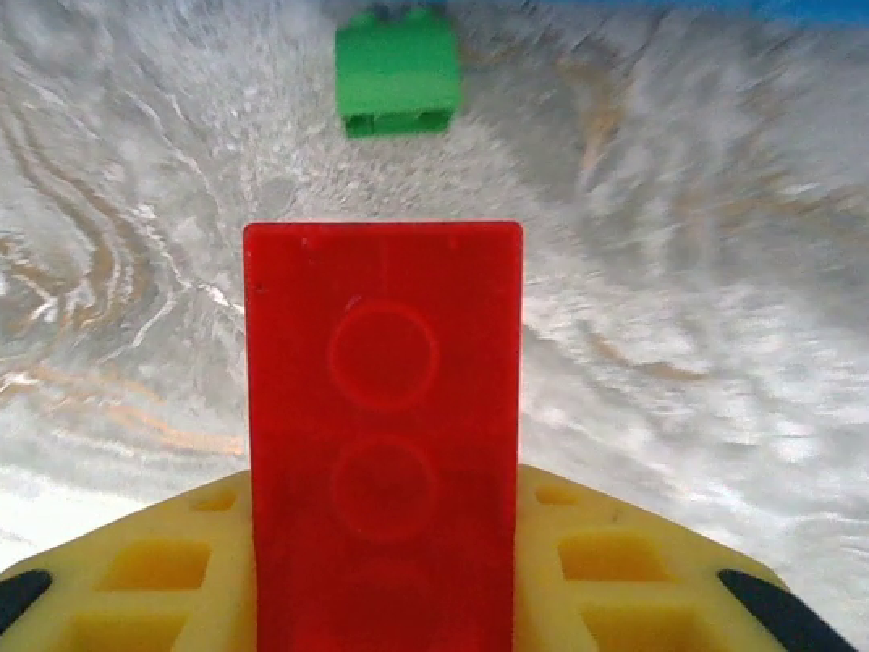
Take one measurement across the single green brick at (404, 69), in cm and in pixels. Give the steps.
True size ~ 3.2 cm
Opposite edges: (335, 74), (459, 66)
Size in the image = sqrt((459 - 335)**2 + (74 - 66)**2) = 124 px
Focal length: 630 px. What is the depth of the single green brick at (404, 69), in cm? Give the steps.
Depth = focal length * true size / size in the image = 630 * 3.2 / 124 = 16.3 cm
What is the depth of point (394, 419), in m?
0.070
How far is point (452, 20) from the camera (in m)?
0.192
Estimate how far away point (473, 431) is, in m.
0.070
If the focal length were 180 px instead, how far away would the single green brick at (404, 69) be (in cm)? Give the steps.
Depth = focal length * true size / size in the image = 180 * 3.2 / 124 = 4.6 cm
